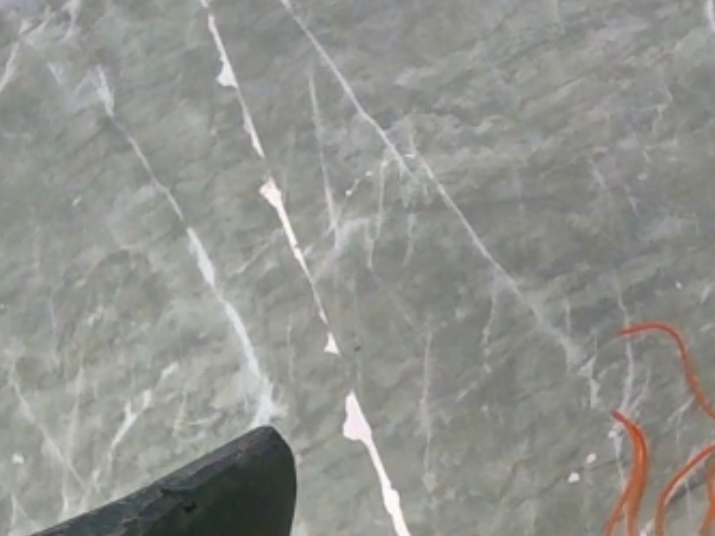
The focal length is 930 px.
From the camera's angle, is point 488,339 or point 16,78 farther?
point 16,78

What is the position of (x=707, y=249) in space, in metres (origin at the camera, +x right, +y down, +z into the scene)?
(0.154, -0.009, 0.392)

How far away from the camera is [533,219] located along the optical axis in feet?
1.366

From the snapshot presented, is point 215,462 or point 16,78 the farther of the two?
point 16,78

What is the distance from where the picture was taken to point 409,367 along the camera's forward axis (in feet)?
1.293

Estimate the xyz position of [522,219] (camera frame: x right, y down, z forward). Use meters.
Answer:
(0.075, -0.022, 0.417)

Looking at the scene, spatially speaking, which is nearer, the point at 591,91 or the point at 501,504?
the point at 501,504

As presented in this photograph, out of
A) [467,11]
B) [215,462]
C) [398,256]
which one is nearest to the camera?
[215,462]

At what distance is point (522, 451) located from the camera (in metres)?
0.367

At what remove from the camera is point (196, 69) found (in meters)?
0.492

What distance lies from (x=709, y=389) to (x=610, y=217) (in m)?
0.092

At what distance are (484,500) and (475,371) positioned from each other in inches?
2.18

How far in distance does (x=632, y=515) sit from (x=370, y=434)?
11.1 centimetres

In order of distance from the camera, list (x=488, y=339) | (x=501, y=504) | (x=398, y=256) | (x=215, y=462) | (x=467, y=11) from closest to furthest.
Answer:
1. (x=215, y=462)
2. (x=501, y=504)
3. (x=488, y=339)
4. (x=398, y=256)
5. (x=467, y=11)

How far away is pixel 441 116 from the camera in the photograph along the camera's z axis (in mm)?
452

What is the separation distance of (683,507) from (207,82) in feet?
1.001

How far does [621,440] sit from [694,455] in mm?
30

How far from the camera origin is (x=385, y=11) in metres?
0.489

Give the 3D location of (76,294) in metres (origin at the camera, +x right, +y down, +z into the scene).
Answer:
(-0.119, 0.013, 0.442)

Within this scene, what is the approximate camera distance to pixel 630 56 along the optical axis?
0.449 m

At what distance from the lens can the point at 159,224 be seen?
1.484 ft

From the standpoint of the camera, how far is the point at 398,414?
15.17 inches
